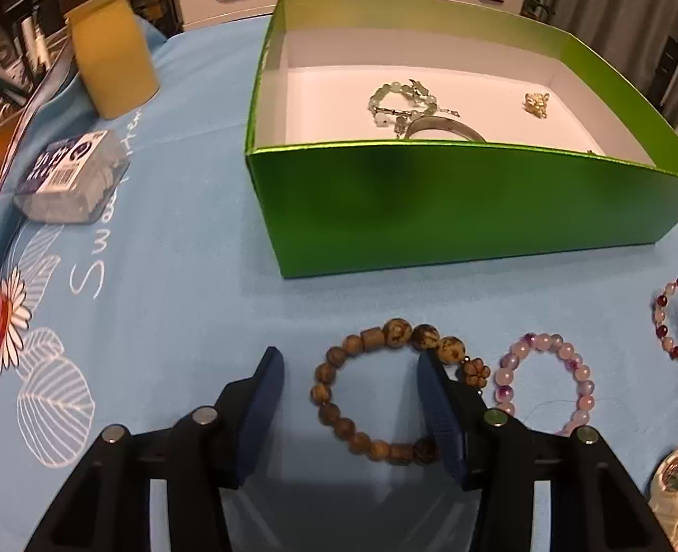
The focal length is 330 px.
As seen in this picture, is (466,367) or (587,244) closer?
(466,367)

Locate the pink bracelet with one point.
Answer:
[546,386]

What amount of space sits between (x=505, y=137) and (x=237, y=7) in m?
1.63

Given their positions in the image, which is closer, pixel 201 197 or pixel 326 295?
pixel 326 295

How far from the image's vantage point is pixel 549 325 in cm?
13.2

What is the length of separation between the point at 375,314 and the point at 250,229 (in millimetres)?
74

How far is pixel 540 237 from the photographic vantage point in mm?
133

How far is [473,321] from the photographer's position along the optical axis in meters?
0.13

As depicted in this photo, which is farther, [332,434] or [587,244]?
[587,244]

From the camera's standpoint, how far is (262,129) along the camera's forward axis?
3.82 inches

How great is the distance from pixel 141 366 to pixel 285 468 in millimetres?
76

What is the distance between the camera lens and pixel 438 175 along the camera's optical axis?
9.3 cm

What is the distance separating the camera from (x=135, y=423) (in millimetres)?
110

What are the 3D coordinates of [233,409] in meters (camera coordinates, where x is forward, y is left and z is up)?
(0.079, 0.028, -0.036)

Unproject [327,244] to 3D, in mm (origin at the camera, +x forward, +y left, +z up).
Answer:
(122, 4, 12)

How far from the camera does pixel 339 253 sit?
0.13 m

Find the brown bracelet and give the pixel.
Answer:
(350, 428)

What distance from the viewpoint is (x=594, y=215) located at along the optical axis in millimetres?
118

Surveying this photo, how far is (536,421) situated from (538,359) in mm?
29
